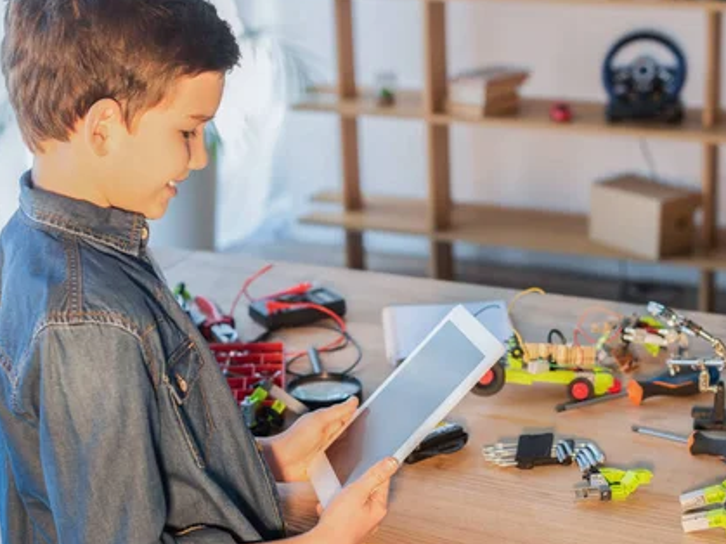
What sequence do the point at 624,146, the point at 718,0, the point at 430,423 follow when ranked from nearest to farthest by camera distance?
the point at 430,423 → the point at 718,0 → the point at 624,146

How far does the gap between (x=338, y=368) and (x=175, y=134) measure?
676 millimetres

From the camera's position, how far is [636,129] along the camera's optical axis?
366 centimetres

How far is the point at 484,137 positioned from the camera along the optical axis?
4.47m

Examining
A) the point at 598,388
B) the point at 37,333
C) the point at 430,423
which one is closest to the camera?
the point at 37,333

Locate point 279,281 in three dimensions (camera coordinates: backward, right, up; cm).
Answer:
(-219, -15, -2)

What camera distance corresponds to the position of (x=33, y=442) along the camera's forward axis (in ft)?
4.25

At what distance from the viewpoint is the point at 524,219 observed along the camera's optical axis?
13.9 ft

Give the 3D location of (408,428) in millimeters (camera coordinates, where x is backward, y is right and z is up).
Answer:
(-1481, 54, -188)

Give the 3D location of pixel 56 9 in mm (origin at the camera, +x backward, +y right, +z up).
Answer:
(-1194, -295, 253)

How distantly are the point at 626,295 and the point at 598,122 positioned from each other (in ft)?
2.34

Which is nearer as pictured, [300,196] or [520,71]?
[520,71]

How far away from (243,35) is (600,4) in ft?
3.71

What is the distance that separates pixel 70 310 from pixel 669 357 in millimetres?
957

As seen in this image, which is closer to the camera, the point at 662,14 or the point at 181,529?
the point at 181,529

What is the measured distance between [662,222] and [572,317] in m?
1.82

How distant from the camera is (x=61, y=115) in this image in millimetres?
1217

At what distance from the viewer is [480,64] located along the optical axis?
4.40 m

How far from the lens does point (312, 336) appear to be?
77.7 inches

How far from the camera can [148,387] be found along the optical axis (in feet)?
4.01

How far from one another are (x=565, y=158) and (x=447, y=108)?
592mm

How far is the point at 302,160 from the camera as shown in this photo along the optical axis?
4.87 metres
